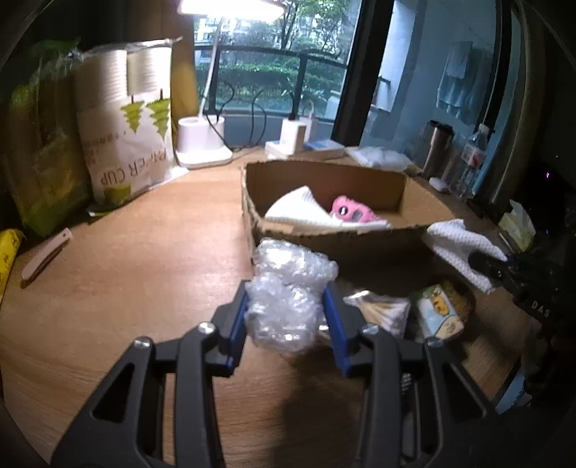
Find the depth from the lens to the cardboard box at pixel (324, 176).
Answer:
about 28.2 centimeters
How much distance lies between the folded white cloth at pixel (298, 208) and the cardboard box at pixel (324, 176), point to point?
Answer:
about 8.3 centimeters
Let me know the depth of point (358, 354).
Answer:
about 6.9 centimeters
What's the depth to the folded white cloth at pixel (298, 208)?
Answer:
about 22.7 centimeters
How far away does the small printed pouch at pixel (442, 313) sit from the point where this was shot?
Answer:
about 16.7 centimeters
